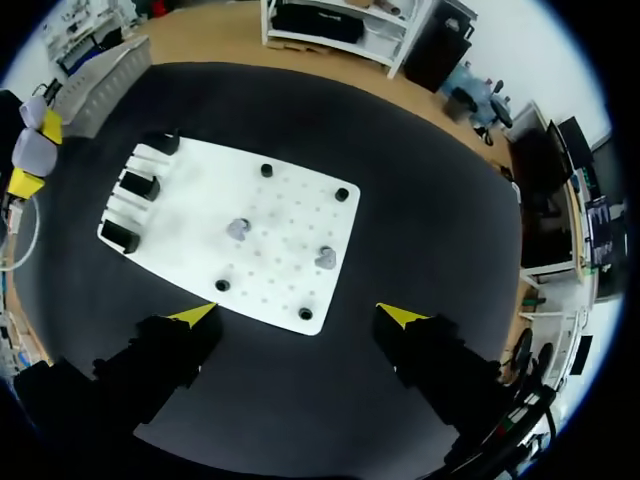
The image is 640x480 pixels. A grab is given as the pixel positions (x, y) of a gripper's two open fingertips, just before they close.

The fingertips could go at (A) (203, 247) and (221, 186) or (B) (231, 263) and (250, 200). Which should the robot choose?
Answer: B

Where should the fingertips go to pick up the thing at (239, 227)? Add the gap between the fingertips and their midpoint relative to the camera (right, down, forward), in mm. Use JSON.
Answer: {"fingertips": [[221, 230], [260, 231]], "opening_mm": 37, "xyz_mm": [-61, -2, 191]}

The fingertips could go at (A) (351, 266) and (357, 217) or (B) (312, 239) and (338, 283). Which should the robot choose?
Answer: B

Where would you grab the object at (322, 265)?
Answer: [[313, 246], [332, 279]]

